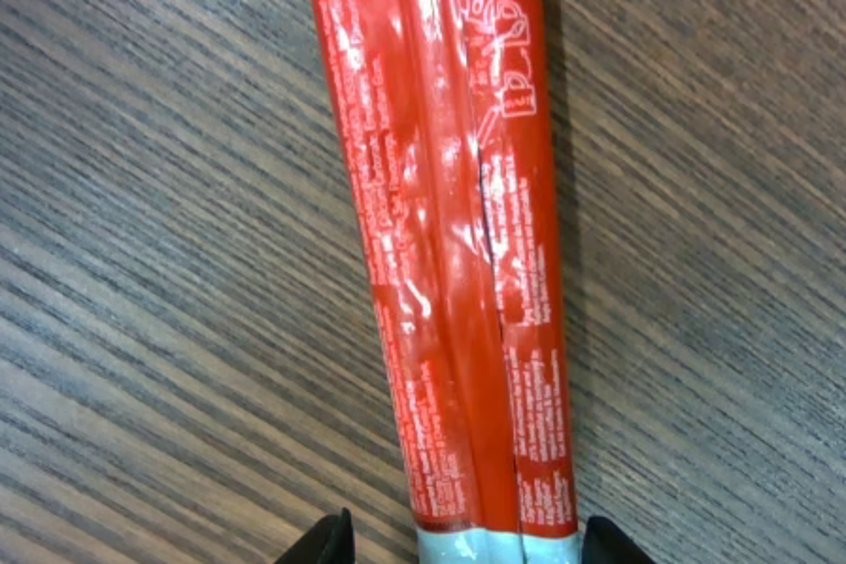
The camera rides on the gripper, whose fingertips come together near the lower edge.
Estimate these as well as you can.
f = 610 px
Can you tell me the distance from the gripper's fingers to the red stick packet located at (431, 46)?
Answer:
7.1 centimeters away.
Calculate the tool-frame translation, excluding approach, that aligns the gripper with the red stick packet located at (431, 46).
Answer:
Move 0.4 centimeters to the left and 7.1 centimeters up.
